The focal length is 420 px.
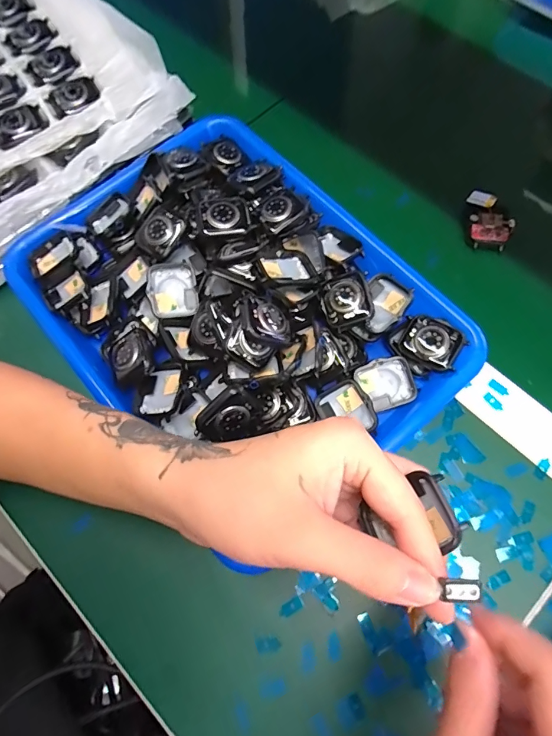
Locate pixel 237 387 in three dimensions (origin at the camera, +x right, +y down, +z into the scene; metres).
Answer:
(-0.026, 0.013, 0.284)

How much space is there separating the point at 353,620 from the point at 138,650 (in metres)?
0.147

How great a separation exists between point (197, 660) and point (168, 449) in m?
0.176

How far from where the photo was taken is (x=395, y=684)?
262mm

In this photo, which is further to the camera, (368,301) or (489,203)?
(489,203)

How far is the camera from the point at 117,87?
0.370 m

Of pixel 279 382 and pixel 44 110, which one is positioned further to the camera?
pixel 44 110

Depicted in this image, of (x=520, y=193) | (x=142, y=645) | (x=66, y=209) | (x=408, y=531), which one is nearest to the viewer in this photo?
(x=408, y=531)

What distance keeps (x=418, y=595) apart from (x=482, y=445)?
18.6 centimetres

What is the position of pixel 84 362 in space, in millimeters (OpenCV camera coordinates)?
(-151, -4, 331)

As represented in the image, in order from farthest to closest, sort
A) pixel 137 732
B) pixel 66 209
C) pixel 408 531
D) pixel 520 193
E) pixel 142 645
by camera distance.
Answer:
pixel 520 193
pixel 66 209
pixel 137 732
pixel 142 645
pixel 408 531

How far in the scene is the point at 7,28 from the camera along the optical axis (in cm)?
41.1

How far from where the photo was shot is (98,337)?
0.342 m

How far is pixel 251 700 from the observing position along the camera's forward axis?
0.265m

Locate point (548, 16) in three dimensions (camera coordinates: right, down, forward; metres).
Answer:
(0.309, -0.399, 0.482)

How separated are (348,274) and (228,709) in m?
0.310

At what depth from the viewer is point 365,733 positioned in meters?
0.257

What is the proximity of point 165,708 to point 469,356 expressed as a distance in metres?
0.317

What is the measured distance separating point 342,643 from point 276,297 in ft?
0.800

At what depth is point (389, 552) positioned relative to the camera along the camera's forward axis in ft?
0.544

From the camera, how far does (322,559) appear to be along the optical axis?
162 millimetres

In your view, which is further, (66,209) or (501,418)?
(66,209)

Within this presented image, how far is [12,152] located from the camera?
35.6cm
